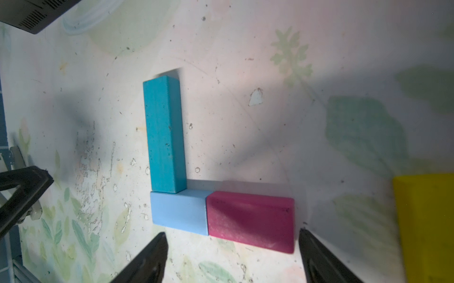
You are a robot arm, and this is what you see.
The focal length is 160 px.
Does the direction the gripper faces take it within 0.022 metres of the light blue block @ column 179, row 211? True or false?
false
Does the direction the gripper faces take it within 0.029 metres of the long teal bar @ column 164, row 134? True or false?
false
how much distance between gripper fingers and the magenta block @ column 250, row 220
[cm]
My estimate: 1.4 centimetres.
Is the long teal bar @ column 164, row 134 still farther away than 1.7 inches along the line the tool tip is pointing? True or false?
true
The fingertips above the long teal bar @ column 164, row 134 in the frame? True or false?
False.
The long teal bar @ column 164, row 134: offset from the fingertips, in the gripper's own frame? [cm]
Move 5.6 centimetres left, 3.7 centimetres up and 5.6 centimetres forward.
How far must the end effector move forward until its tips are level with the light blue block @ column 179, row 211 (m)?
0.030 metres along the approach axis.
